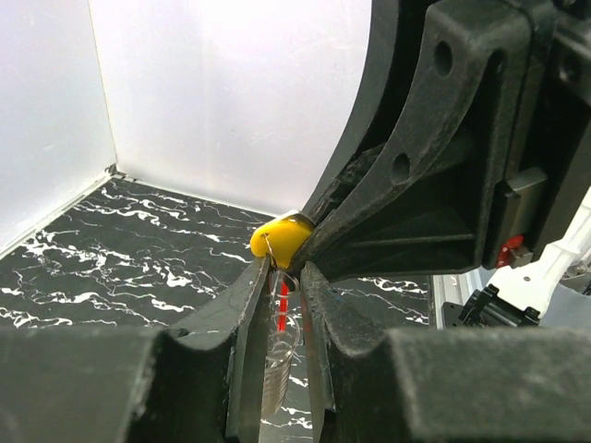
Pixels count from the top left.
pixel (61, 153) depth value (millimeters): 707
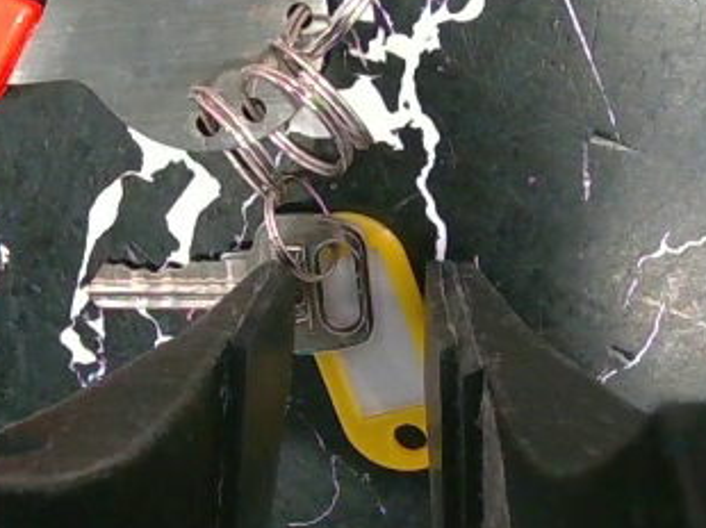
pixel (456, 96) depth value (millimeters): 143
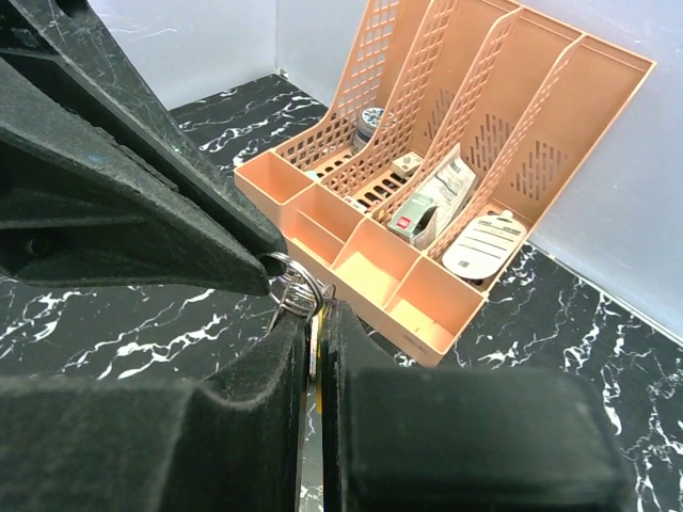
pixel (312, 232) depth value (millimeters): 526
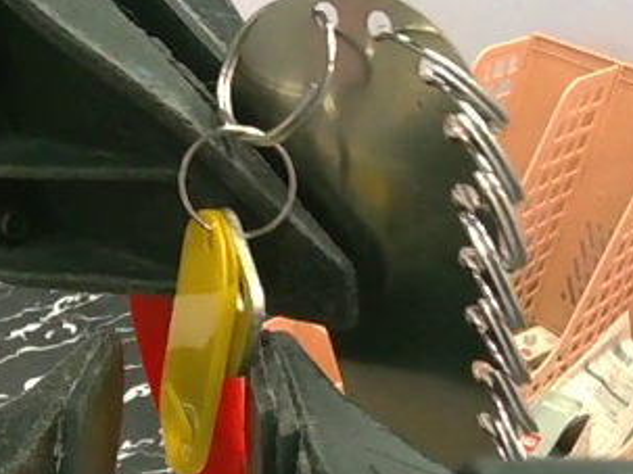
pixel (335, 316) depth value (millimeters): 138
